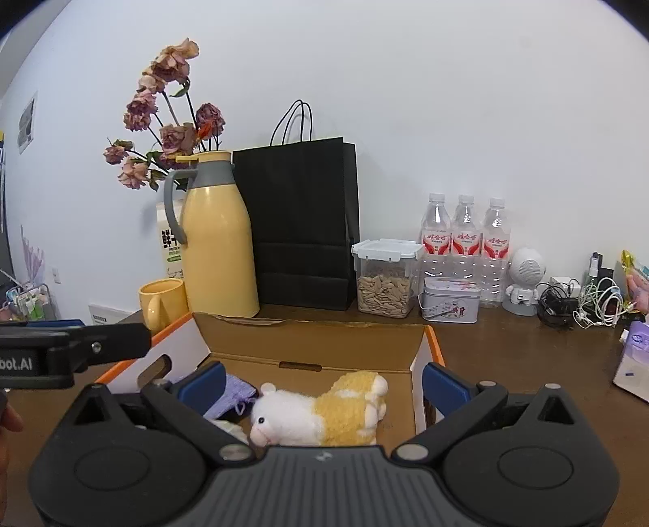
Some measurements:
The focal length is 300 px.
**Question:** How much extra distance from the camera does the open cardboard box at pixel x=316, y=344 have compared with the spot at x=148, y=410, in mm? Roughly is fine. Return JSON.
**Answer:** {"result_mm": 311}

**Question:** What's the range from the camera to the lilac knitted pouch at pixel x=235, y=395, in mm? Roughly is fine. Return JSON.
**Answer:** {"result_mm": 286}

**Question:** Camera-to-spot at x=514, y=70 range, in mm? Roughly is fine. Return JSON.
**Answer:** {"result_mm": 414}

